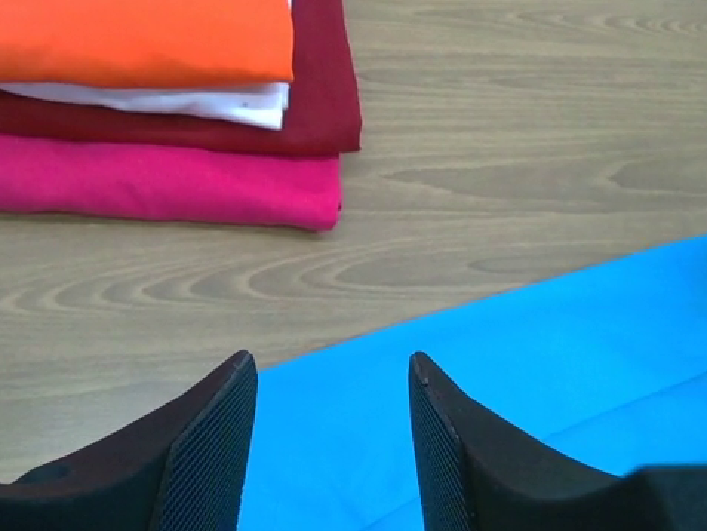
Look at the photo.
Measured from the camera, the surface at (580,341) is 0.393m away.
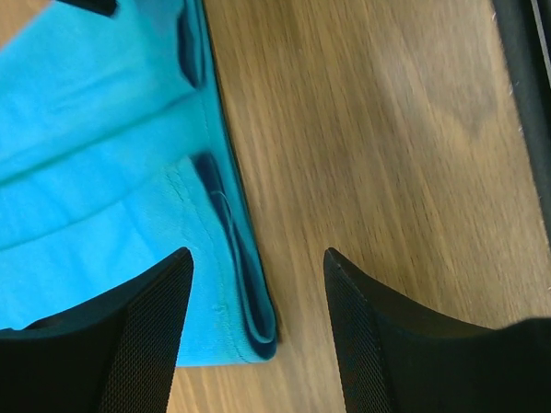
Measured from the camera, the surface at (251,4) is 0.175m away.
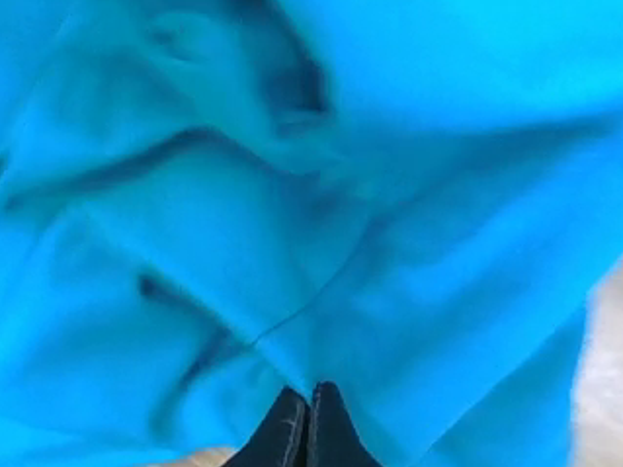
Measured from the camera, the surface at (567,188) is 0.206m away.
